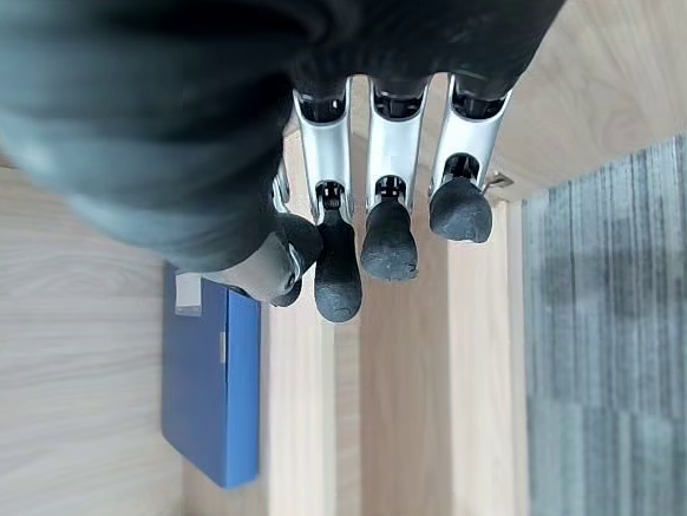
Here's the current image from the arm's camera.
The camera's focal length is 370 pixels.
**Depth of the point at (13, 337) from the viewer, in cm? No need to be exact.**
The point at (13, 337) sits about 43cm away.

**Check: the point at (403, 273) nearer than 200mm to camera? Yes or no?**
Yes

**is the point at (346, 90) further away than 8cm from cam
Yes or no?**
Yes

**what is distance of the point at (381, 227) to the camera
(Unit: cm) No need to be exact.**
Around 12cm.

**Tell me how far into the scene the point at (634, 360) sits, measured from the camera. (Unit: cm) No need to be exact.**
Around 56cm.

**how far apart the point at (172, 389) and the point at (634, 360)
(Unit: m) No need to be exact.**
~0.67m

